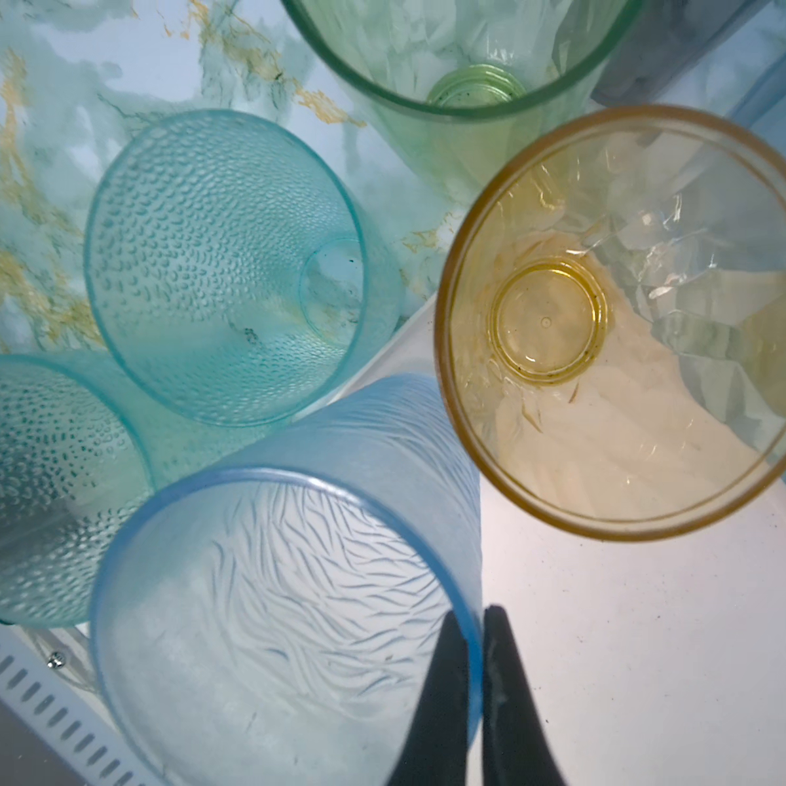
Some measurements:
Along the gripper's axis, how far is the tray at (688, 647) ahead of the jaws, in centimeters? 10.3
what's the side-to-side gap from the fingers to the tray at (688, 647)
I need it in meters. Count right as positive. 0.132
